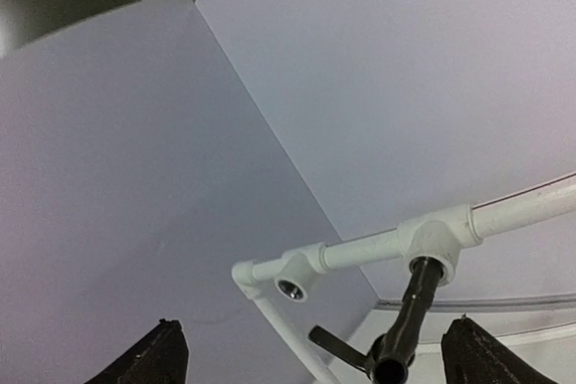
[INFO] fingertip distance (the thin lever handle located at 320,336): 3 in.
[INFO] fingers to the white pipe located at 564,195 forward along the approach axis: 4 in.
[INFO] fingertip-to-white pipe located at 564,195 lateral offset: Right 6 in.
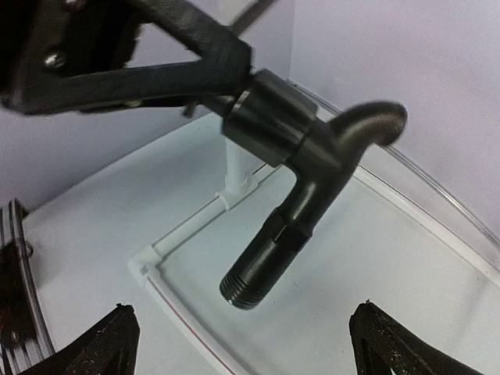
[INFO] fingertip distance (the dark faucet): 3 in.
